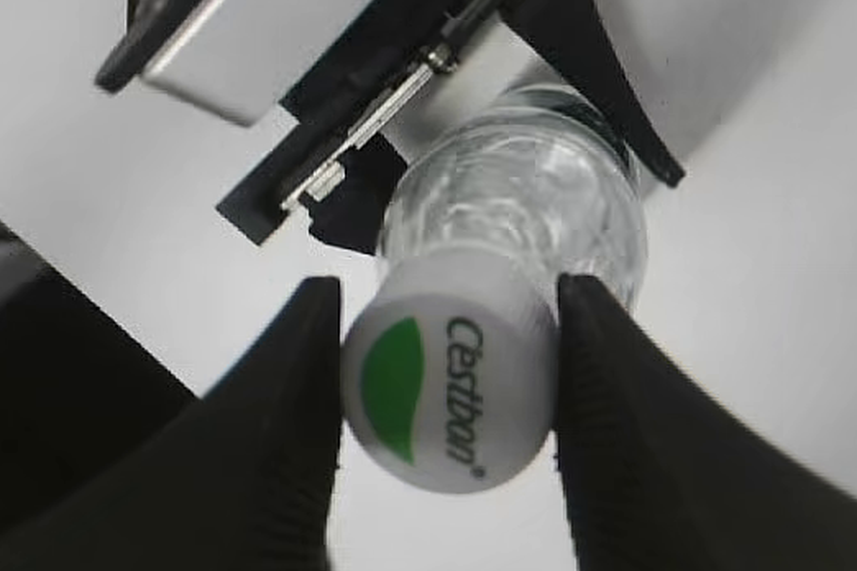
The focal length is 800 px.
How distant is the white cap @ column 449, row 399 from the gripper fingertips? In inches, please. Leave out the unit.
0.7
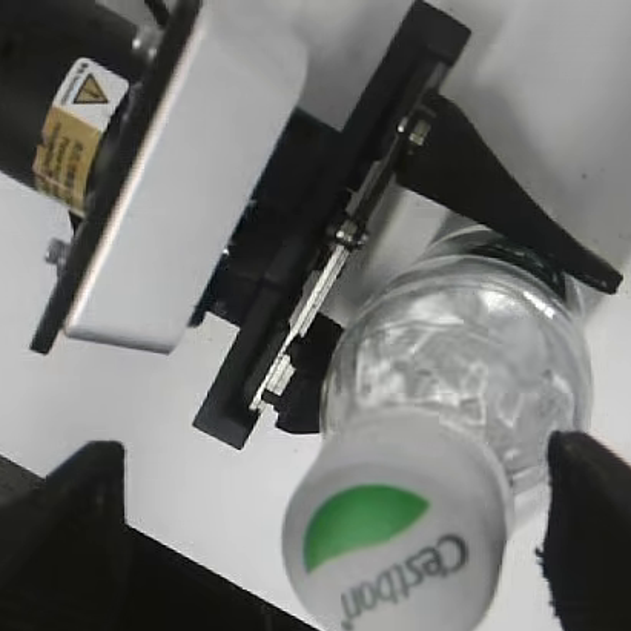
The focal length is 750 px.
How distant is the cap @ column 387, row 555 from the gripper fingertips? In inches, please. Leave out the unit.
0.9
